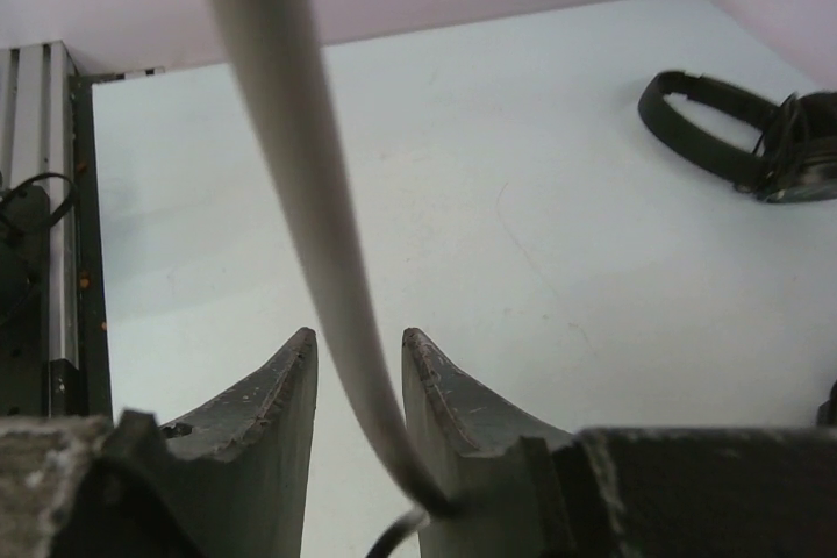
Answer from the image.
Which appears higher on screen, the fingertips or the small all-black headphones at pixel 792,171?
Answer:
the small all-black headphones at pixel 792,171
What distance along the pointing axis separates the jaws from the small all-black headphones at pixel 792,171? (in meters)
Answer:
0.210 m
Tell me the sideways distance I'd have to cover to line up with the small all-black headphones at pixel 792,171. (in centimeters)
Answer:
right: 31.7 cm
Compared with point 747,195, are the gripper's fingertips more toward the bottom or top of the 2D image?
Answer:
bottom
